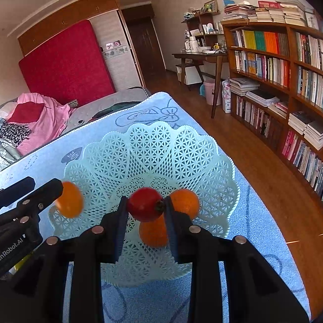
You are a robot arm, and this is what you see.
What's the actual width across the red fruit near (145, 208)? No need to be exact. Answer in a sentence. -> For the red fruit near (145, 208), the width is 3 cm.
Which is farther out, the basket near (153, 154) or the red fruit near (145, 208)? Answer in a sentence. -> Ranking the basket near (153, 154) and the red fruit near (145, 208) by depth, the farther comes out as the basket.
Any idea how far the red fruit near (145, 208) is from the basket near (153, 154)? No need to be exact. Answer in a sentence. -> The segment joining the red fruit near (145, 208) and the basket near (153, 154) has a length of 14 cm.
